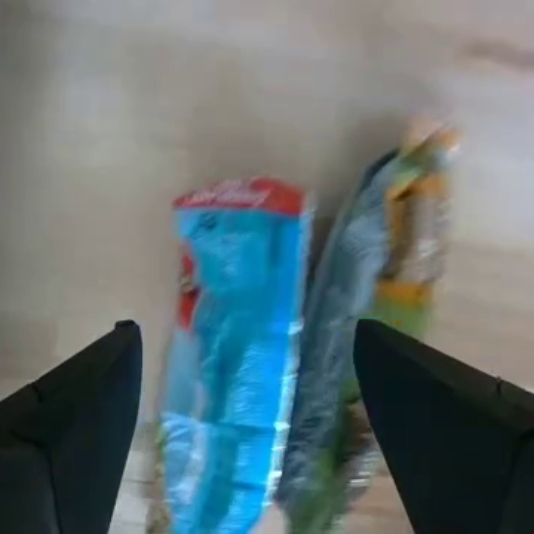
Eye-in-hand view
Can you tell me if the silver-green bar seen at (373,297) is right or left of the bright blue bar seen at (232,341) in this shot?
Right
i'm wondering: would 3 cm forward take the fingertips past the silver-green bar seen at (373,297)? Return a boolean.
True
